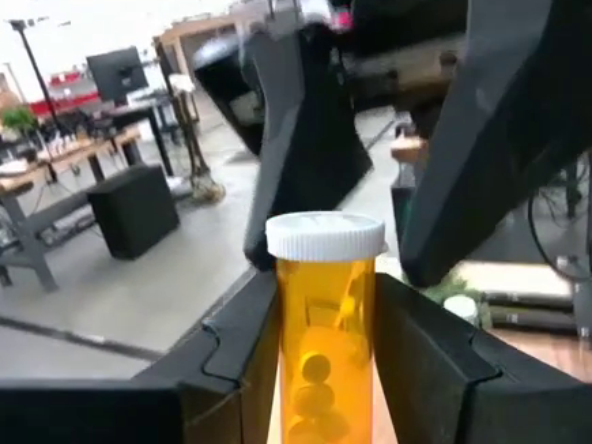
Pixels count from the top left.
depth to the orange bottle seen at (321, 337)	9.4 centimeters
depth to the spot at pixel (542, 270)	74.0 centimeters
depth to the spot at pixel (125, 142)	368.6 centimeters
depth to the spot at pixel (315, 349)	9.5 centimeters
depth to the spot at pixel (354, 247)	9.1 centimeters
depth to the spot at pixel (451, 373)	6.3 centimeters
